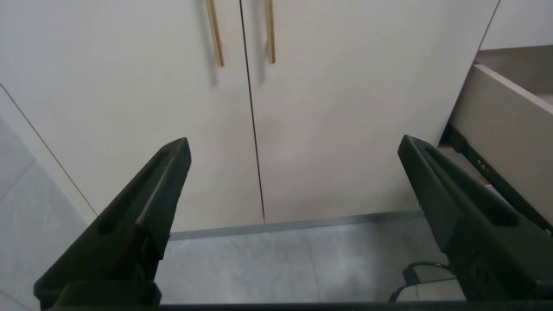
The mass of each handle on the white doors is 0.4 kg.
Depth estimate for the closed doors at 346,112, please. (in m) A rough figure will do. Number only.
0.55
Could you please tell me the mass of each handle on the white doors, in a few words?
0.4 kg each
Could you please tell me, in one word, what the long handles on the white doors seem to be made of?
Metal
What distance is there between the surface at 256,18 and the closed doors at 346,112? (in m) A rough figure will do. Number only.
0.25
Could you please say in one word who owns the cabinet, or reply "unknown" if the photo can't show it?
Unknown
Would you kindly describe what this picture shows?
A pair of closed white cabinet doors with gold-coloured bar handles stands above a grey floor, with an open drawer on the right and two dark gripper fingers in the foreground.
